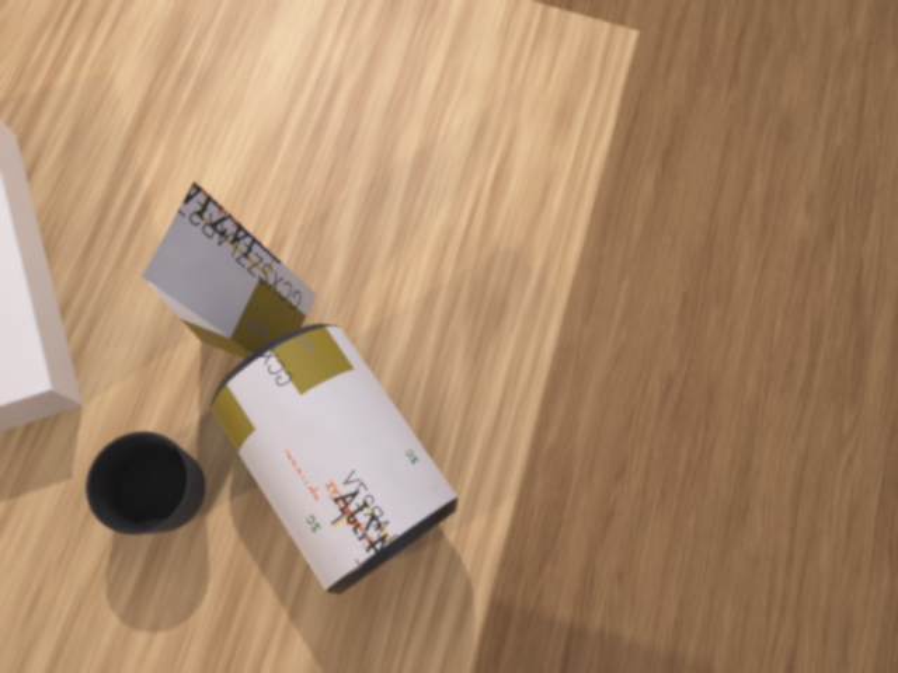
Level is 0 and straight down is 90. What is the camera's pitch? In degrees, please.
74
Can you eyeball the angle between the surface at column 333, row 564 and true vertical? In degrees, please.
44
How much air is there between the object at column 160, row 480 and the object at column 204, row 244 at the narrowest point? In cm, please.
5
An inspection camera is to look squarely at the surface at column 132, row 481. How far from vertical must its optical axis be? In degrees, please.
0
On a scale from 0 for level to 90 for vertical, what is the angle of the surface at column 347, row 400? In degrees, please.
29
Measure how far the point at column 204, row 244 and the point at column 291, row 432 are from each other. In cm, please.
10
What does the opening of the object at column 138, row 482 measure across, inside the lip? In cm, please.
4
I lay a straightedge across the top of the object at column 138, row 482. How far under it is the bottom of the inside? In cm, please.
4
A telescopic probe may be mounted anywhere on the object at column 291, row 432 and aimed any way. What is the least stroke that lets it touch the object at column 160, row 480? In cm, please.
2
